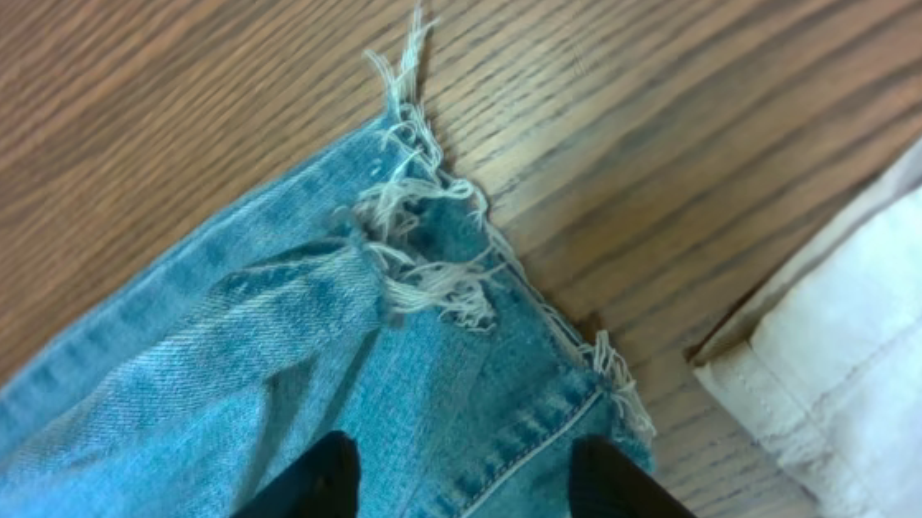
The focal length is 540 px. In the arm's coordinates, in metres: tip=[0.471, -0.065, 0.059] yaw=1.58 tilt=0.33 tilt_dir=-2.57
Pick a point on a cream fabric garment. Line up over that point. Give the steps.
Cream fabric garment: at (846, 363)
Spot straight below the gripper: (501, 355)
Error right in the image ≈ 0.089 m
Error up in the image ≈ 0.004 m
Image right, in the arm's axes = (cos(yaw), sin(yaw)) = (cos(1.58), sin(1.58)) = (-0.009, 1.000)
Image up, in the arm's axes = (-sin(yaw), cos(yaw)) = (-1.000, -0.009)
Move = error right × image right + error up × image up = 0.089 × (-0.009, 1.000) + 0.004 × (-1.000, -0.009) = (-0.005, 0.089) m
Target = tip + move = (0.471, -0.065) + (-0.005, 0.089) = (0.466, 0.024) m
Length of the move = √((-0.005)² + 0.089²) = 0.089 m
Lined up already (within 0.02 m)? 0.089 ≥ 0.02, so no
